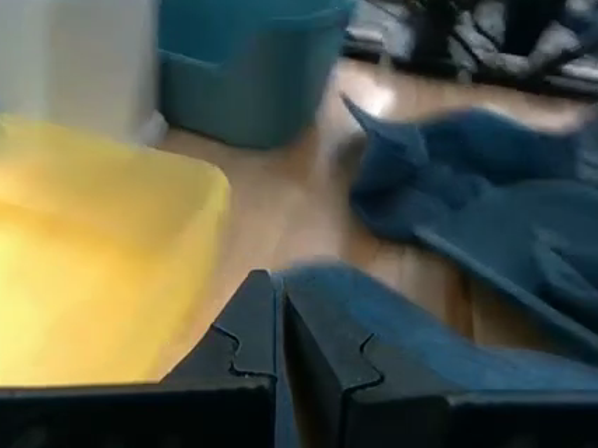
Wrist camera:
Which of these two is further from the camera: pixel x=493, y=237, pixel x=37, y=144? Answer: pixel x=493, y=237
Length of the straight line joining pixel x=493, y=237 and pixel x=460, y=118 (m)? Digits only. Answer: 0.130
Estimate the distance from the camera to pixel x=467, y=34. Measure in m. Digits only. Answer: 0.657
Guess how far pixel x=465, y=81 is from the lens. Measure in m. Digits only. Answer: 0.683
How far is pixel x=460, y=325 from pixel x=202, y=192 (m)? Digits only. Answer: 0.181
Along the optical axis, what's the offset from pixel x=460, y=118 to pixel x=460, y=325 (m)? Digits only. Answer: -0.132
